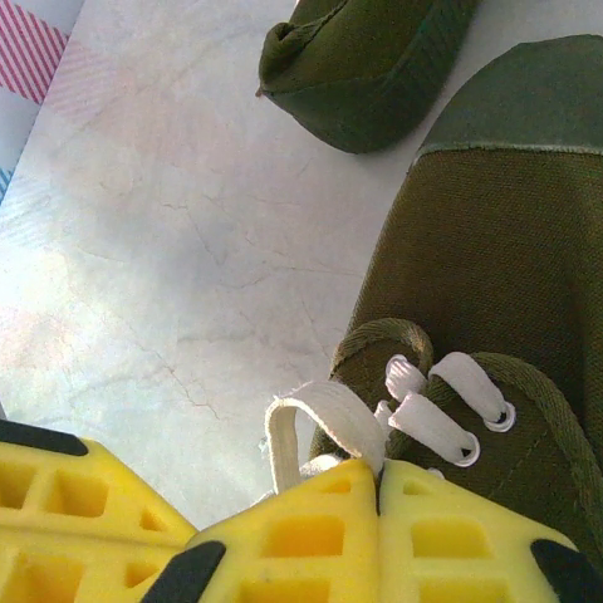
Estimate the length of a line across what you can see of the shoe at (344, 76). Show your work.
True size ≈ 7.4 cm
Edges: (260, 76), (446, 76)
Apparent size = 446 - 260 = 186 px
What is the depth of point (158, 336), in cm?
29.8
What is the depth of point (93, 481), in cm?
10.0
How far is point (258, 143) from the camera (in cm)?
27.8
